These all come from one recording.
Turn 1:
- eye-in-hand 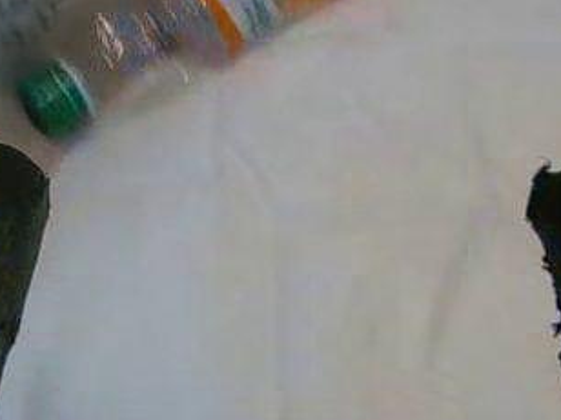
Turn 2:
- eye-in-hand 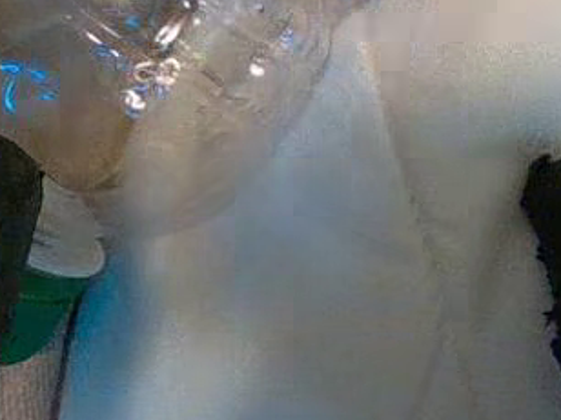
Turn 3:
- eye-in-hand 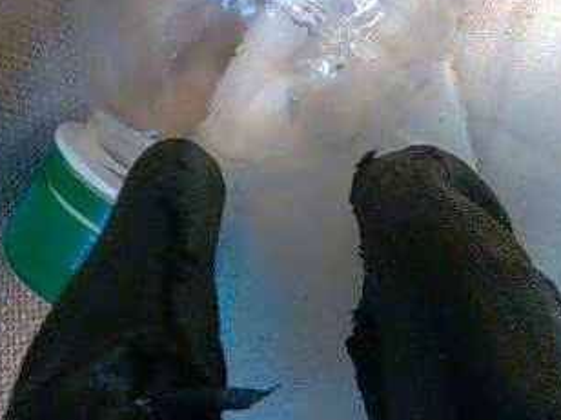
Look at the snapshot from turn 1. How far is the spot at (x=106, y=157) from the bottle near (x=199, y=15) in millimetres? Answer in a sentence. The bottle near (x=199, y=15) lies at a distance from the spot at (x=106, y=157) of about 81 mm.
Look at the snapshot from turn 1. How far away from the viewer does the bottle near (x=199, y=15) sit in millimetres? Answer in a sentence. The z-distance from the camera to the bottle near (x=199, y=15) is 338 mm.
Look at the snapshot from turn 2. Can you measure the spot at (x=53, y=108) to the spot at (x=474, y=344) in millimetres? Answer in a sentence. The distance of the spot at (x=53, y=108) from the spot at (x=474, y=344) is about 68 mm.
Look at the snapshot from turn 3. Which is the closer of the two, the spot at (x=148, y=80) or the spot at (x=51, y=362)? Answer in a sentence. Of the spot at (x=148, y=80) and the spot at (x=51, y=362), the lower depth value goes to the spot at (x=51, y=362).
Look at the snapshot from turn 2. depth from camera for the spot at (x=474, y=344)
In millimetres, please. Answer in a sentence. The range from the camera to the spot at (x=474, y=344) is 105 mm.
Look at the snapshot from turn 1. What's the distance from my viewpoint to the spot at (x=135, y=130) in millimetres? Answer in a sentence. In camera coordinates, the spot at (x=135, y=130) has a depth of 324 mm.
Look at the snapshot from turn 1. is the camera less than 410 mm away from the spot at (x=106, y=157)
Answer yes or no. yes
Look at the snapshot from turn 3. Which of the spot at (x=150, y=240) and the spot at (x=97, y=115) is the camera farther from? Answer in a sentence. Between the spot at (x=150, y=240) and the spot at (x=97, y=115), the one lying at greater depth is the spot at (x=97, y=115).
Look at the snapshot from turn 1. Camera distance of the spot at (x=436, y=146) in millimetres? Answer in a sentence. The distance between the lens and the spot at (x=436, y=146) is 321 mm.
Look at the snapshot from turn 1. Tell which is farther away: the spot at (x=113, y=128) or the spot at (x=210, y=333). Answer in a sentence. For the spot at (x=113, y=128) versus the spot at (x=210, y=333), the deeper object is the spot at (x=113, y=128).
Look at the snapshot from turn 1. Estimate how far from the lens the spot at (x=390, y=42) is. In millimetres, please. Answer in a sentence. The camera sees the spot at (x=390, y=42) at a depth of 357 mm.
